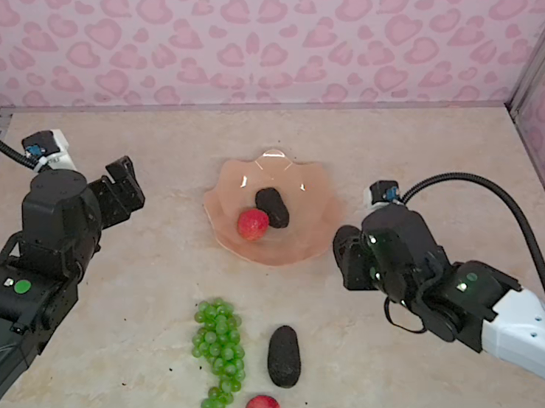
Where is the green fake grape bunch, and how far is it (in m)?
(218, 341), 0.850 m
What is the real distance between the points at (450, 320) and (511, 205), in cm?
16.3
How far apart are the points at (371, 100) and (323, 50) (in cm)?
19.3
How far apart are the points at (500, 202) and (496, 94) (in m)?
0.71
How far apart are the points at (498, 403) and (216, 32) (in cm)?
81.1
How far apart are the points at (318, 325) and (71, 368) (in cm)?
40.5
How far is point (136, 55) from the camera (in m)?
1.16
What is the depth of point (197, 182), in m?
1.10
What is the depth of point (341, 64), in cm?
118.6
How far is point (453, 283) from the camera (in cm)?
58.0
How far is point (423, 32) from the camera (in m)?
1.12
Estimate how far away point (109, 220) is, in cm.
69.1
